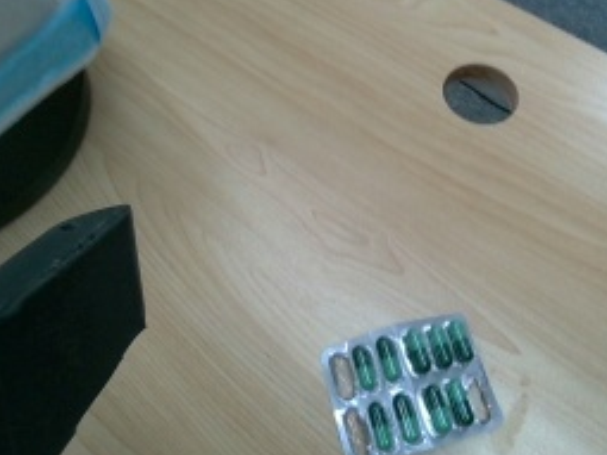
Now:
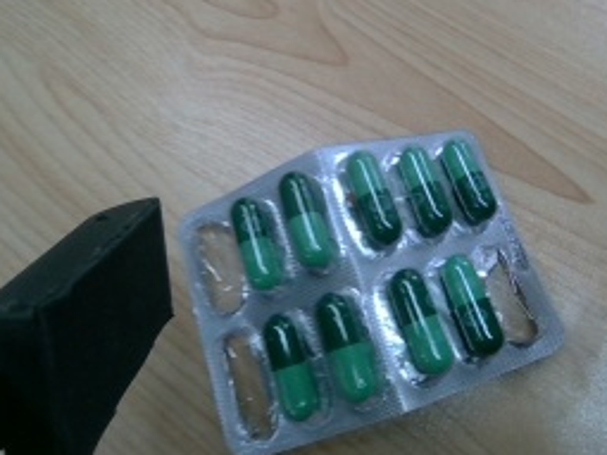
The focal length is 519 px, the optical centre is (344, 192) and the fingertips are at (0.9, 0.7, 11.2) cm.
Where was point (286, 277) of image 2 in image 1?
[378, 385]
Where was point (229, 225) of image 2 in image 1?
[349, 357]
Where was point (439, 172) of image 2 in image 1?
[447, 337]
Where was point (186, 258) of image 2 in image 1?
[328, 371]
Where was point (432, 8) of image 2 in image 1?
[445, 244]
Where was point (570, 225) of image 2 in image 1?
[508, 365]
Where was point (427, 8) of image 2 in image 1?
[443, 244]
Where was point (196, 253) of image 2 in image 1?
[332, 369]
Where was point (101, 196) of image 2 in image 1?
[283, 337]
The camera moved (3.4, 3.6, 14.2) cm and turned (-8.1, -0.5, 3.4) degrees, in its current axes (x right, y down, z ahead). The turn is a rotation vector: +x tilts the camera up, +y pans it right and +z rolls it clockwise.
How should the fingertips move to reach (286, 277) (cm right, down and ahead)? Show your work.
Same point in image 1: (378, 385)
Lens distortion: small
Corrected for the turn = (378, 385) rotated by (8.1, 0.5, -3.4) degrees = (390, 303)
Shift in x = 390 - 286 = 104 px
Pixels from centre = 390 - 344 = 46 px
Depth = (focal length * move right - pixels from centre * move ahead) / shift = (519 * 3.4 - 46 * 14.2) / 104 = (1764.6 - 653.2) / 104 = 1111.4 / 104 = 10.7 cm
Right of the camera = (x - centre x) * depth / focal length = (286 - 344) * 10.7 / 519 = -1.2 cm
Down from the camera = (y - centre y) * depth / focal length = (277 - 192) * 10.7 / 519 = 1.8 cm
Offset = (right, down, depth) - fingertips = (-1.2, 1.8, 10.7) - (0.9, 0.7, 11.2) = (-2.1, 1.1, -0.5) cm
Is that point where the fingertips would close? maybe
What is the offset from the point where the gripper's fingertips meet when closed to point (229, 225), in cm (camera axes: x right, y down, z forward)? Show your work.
Same point in image 1: (349, 357)
Lens distortion: small
Corrected for the turn = (349, 357) rotated by (8.1, 0.5, -3.4) degrees = (361, 279)
Shift in x = 361 - 229 = 132 px
Pixels from centre = 361 - 344 = 17 px
Depth = (focal length * move right - pixels from centre * move ahead) / shift = (519 * 3.4 - 17 * 14.2) / 132 = (1764.6 - 241.4) / 132 = 1523.2 / 132 = 11.5 cm
Right of the camera = (x - centre x) * depth / focal length = (229 - 344) * 11.5 / 519 = -2.5 cm
Down from the camera = (y - centre y) * depth / focal length = (225 - 192) * 11.5 / 519 = 0.7 cm
Offset = (right, down, depth) - fingertips = (-2.5, 0.7, 11.5) - (0.9, 0.7, 11.2) = (-3.4, 0.0, 0.3) cm
Is that point where the fingertips would close? maybe
